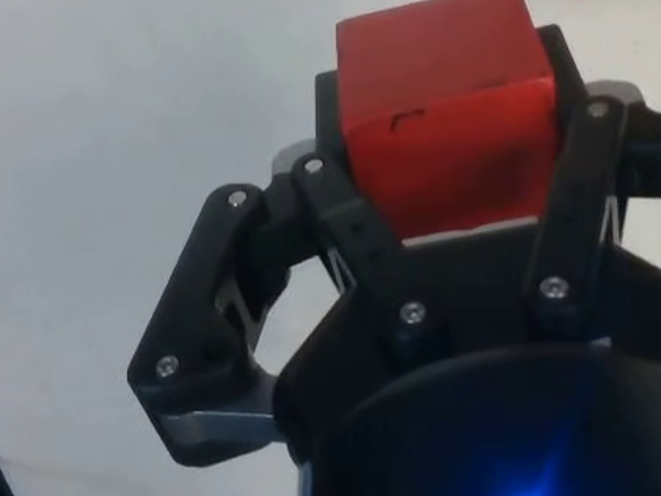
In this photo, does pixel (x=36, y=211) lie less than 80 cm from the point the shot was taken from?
Yes

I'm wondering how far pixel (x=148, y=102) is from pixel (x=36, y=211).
roughly 10.3 cm

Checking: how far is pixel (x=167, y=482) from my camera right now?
70.5 cm or so.

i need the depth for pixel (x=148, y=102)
It's about 49.5 cm away.

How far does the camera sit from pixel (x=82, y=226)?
Pixel (x=82, y=226) sits about 55.1 cm away.

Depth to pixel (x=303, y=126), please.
Around 50.3 cm.

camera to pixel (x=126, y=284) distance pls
It's about 57.9 cm away.

